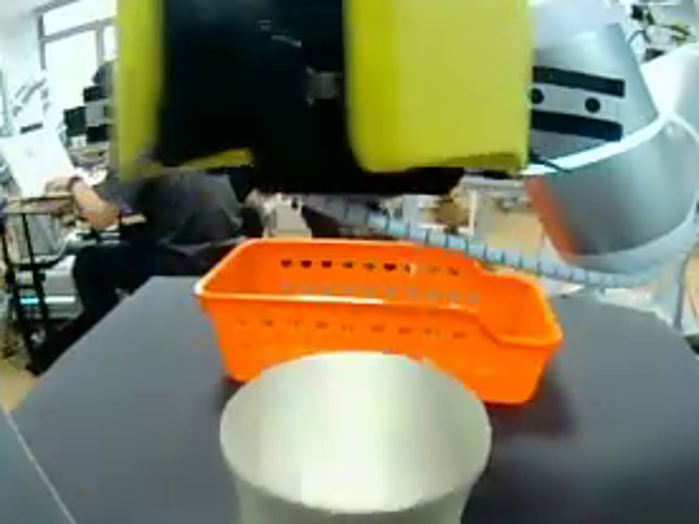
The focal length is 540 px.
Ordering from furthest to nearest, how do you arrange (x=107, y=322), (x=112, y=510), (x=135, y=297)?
1. (x=135, y=297)
2. (x=107, y=322)
3. (x=112, y=510)

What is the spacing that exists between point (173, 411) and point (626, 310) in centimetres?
55.9

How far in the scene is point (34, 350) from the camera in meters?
2.034

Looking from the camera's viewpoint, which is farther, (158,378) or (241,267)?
(241,267)

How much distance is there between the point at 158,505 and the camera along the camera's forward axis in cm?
31.0

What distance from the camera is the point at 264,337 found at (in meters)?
0.425

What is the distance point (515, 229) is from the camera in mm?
4015

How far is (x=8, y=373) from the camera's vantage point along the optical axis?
1989 millimetres

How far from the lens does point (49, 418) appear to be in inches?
15.76

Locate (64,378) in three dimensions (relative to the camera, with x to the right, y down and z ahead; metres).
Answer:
(-0.277, 0.099, 0.463)

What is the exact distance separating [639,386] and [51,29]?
6.703 m

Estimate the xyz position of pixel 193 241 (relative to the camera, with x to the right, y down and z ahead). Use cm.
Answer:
(-50.3, -8.1, 172.2)

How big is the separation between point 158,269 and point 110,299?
321 millimetres

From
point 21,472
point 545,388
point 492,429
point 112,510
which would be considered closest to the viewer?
point 21,472

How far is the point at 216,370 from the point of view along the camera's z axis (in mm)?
475

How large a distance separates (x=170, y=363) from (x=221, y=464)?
16.5 centimetres

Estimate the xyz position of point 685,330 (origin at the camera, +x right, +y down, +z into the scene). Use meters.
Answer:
(1.549, 0.211, 2.141)

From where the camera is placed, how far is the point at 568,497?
0.319m

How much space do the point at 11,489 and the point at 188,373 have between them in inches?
11.28

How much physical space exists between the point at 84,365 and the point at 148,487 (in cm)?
21.1

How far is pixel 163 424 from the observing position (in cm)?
39.6

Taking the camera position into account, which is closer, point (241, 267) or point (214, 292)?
point (214, 292)

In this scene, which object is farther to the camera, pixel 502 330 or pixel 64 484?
pixel 502 330
